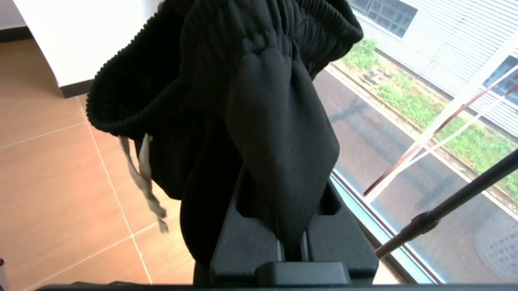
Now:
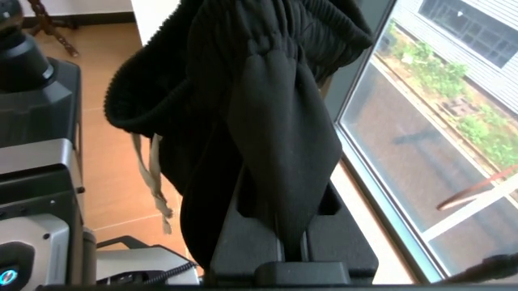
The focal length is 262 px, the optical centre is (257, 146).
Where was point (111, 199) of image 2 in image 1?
[51, 241]
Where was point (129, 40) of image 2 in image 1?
[32, 59]
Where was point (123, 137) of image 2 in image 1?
[50, 169]
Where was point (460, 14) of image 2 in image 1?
out of view
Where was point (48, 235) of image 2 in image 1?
out of view
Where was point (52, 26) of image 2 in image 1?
out of view
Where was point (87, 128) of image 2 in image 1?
out of view
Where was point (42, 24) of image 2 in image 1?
out of view
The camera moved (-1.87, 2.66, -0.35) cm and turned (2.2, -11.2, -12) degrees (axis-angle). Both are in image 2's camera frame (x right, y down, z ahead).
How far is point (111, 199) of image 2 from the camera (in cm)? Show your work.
In image 1: (51, 241)
Lens distortion: small
Without the rotation = (51, 241) rotated by (-2.2, 11.2, 12) degrees = (108, 205)
Shift in y = 205 - 199 = 6 px, too small to triangulate
Depth by eye ≈ 122.7 cm
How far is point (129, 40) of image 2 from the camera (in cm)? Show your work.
In image 1: (32, 59)
Lens distortion: small
Without the rotation = (32, 59) rotated by (-2.2, 11.2, 12) degrees = (129, 46)
Shift in y = 46 - 40 = 6 px, too small to triangulate
Depth by eye ≈ 209.5 cm
